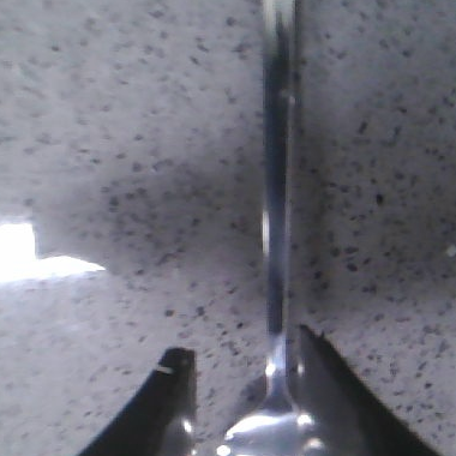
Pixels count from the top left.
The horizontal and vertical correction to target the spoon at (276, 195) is 0.7 cm to the right and 2.2 cm up.
